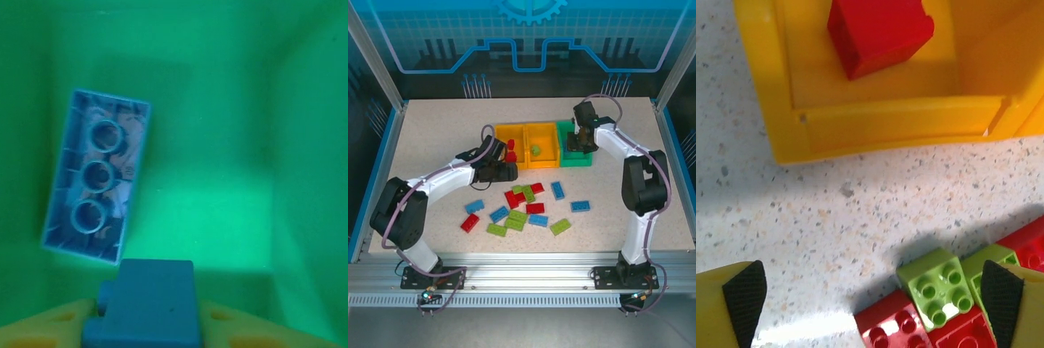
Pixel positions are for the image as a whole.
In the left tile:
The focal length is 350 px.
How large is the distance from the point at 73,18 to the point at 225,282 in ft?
0.448

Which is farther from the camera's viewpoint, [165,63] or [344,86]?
[165,63]

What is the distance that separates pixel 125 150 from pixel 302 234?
0.235ft

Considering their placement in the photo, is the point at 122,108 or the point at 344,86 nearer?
the point at 344,86

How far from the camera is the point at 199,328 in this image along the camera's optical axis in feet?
0.228

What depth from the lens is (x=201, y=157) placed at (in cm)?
15.6

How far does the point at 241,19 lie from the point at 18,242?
12.9 centimetres

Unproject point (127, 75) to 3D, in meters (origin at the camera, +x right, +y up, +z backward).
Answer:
(-0.021, 0.044, -0.155)

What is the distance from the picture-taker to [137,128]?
14.0cm

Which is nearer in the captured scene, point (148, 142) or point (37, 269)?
point (37, 269)

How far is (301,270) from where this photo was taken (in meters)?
0.124

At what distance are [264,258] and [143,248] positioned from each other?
0.175ft

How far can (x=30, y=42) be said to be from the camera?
13.5 centimetres

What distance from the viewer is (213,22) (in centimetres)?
15.5

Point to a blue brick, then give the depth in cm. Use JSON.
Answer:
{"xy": [148, 311], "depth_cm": 7.5}

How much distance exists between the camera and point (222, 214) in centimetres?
15.6

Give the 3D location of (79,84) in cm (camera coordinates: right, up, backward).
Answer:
(-4.3, 4.1, -15.5)

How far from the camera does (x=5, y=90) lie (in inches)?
4.46
